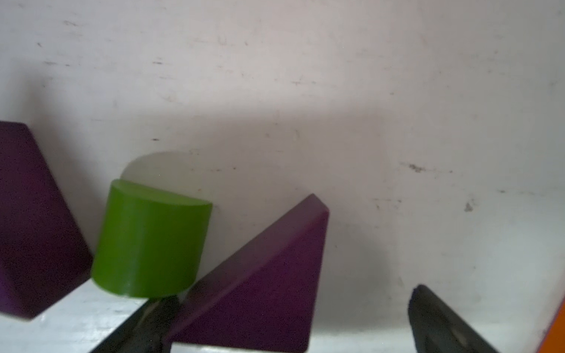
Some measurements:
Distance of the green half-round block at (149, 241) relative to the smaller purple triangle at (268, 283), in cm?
4.1 cm
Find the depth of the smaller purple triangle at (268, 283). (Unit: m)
0.076 m
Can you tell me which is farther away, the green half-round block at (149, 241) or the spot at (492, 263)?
the spot at (492, 263)
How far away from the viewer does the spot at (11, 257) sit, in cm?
7.3 cm
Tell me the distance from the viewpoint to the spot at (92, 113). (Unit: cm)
9.4 cm
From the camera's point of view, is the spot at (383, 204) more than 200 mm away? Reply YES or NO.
NO
